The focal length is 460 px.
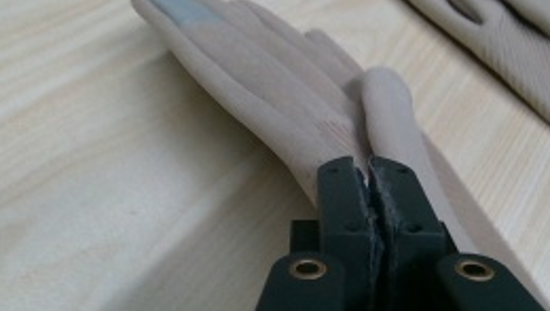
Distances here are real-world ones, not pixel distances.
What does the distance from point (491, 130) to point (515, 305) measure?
0.150 m

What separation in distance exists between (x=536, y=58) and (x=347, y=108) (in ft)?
0.354

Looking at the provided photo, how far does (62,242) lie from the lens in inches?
5.31

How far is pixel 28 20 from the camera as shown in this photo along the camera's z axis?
17.3cm

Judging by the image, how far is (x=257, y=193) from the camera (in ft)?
0.506

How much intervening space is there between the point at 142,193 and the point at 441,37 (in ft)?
0.515

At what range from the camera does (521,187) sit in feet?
0.586

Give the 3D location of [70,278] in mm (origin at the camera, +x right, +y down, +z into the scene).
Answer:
(-55, 34, 130)

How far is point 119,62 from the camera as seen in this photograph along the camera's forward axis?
17.1 centimetres

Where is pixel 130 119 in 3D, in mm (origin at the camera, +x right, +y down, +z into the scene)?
(-48, -12, 159)

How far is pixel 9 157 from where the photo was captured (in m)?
0.145

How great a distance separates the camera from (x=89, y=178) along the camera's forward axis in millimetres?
146

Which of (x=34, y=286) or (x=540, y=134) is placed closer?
(x=34, y=286)

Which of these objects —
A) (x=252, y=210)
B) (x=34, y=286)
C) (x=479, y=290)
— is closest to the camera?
(x=479, y=290)

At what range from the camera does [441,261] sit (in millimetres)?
71

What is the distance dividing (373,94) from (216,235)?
0.076 metres

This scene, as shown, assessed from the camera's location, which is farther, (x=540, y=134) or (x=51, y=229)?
(x=540, y=134)

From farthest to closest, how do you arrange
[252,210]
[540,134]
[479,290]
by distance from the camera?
[540,134]
[252,210]
[479,290]

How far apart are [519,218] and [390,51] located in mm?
90

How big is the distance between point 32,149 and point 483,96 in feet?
0.588

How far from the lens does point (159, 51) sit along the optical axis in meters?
0.177

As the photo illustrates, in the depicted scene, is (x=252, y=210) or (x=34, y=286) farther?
(x=252, y=210)

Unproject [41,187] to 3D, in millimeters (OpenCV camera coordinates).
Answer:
(-68, 9, 142)
